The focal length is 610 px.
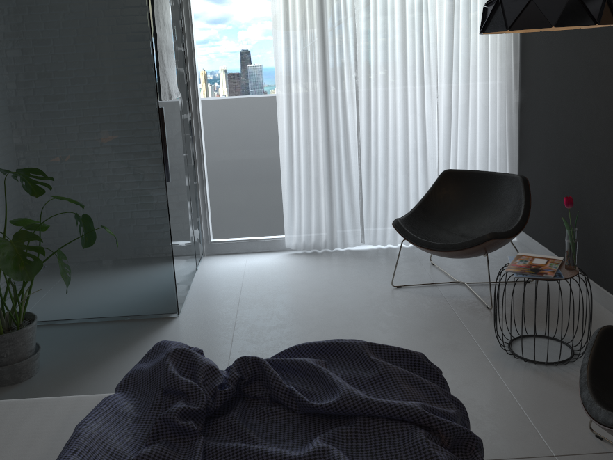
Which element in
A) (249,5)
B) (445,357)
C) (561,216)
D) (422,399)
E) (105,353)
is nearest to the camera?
(422,399)

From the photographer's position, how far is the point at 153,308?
149 inches

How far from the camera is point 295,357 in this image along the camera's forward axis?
1974 mm

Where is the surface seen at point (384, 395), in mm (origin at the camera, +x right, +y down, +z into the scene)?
(214, 451, 1724)

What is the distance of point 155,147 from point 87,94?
0.47m

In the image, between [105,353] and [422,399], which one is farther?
[105,353]

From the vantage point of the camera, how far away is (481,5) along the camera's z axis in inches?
176

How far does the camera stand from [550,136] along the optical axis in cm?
416

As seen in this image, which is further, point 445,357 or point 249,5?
point 249,5

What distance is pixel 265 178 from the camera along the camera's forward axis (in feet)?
16.0

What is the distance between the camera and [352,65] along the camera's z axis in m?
4.54

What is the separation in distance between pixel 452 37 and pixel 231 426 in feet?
11.8

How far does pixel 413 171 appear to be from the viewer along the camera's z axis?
4777 millimetres

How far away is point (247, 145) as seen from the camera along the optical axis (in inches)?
188

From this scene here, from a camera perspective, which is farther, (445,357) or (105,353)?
(105,353)

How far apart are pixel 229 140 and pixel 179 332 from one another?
177 centimetres

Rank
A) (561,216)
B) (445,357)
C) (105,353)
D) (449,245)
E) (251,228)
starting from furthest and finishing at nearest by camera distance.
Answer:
1. (251,228)
2. (561,216)
3. (449,245)
4. (105,353)
5. (445,357)

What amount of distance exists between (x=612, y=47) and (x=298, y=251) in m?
2.64

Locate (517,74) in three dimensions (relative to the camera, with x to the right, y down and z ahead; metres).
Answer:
(1.59, -1.17, 4.59)

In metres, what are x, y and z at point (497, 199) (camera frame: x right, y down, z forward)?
(1.27, -0.21, 4.11)

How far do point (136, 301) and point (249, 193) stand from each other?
57.4 inches

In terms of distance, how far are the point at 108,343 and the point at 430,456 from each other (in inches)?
96.3

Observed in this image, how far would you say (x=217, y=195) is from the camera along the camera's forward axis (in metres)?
4.89
